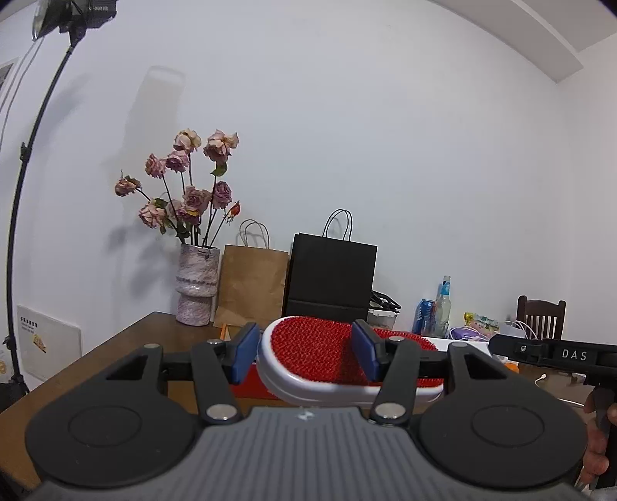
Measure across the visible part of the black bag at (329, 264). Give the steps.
Real size ≈ 26.2 cm
Opposite edges: (290, 259), (373, 270)
Size in the image = sqrt((373 - 290)^2 + (270 - 259)^2) = 84 px
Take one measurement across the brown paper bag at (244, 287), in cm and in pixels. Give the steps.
Real size ≈ 20.5 cm
Opposite edges: (220, 284), (283, 292)
Size in the image = sqrt((283 - 220)^2 + (292 - 284)^2) = 64 px
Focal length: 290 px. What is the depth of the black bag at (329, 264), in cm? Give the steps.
Depth = focal length * real size / size in the image = 290 * 26.2 / 84 = 90.5 cm
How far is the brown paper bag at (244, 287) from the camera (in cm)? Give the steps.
Depth = focal length * real size / size in the image = 290 * 20.5 / 64 = 92.9 cm
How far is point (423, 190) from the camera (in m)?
1.022
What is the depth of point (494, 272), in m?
1.079
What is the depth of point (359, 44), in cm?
97.4
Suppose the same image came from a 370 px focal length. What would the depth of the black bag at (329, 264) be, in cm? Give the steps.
Depth = focal length * real size / size in the image = 370 * 26.2 / 84 = 115.4 cm
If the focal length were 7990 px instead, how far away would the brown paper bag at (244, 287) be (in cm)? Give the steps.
Depth = focal length * real size / size in the image = 7990 * 20.5 / 64 = 2559.3 cm
